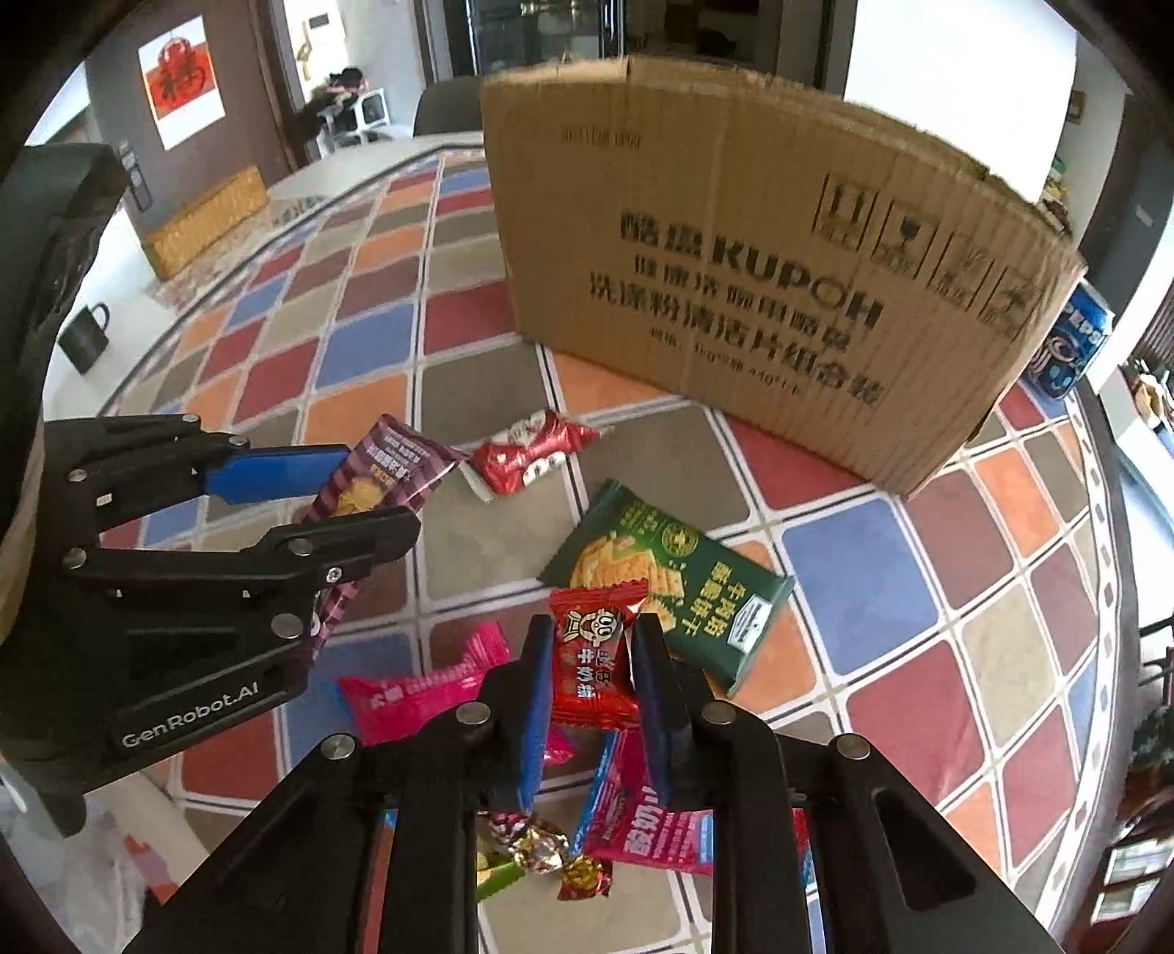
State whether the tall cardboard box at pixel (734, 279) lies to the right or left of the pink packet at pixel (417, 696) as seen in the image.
right

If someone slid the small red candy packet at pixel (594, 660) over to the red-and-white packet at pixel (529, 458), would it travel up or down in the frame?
up

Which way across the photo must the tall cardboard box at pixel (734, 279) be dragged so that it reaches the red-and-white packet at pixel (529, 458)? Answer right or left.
left

